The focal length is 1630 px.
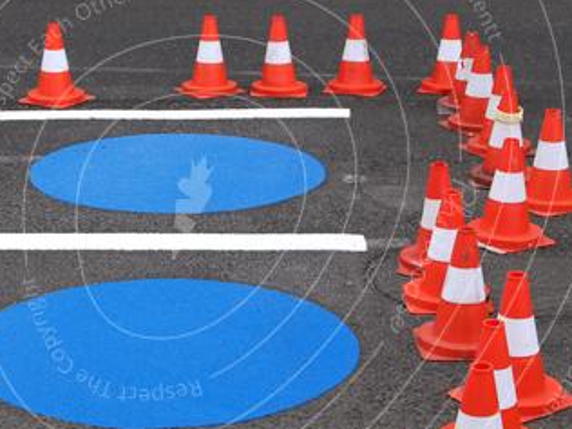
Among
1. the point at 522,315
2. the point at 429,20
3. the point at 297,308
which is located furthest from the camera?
the point at 429,20

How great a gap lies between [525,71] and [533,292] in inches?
164

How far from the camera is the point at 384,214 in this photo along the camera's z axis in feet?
25.0

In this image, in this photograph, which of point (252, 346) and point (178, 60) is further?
point (178, 60)

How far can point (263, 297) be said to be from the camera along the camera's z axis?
656 centimetres

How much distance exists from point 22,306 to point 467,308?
5.76 feet

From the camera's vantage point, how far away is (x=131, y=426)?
211 inches

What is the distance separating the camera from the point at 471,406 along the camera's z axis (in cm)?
484

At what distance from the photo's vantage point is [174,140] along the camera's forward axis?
29.0ft

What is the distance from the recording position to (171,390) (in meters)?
5.68

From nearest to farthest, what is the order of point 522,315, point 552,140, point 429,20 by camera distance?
point 522,315 → point 552,140 → point 429,20

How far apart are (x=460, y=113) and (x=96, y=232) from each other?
258 centimetres

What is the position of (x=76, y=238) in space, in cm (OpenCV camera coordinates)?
(-93, 10, 721)

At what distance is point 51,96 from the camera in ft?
31.3

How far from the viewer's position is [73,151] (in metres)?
8.59

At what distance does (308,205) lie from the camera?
7.73 m

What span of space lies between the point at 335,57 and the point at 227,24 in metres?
1.43

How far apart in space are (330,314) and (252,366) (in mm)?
604

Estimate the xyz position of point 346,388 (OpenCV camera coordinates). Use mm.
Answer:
(211, 605, 5695)

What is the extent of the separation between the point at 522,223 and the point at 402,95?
2775mm

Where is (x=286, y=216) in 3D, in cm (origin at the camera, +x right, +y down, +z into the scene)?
(0, 1, 756)

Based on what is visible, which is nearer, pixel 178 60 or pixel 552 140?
pixel 552 140

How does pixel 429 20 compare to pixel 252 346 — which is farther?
pixel 429 20
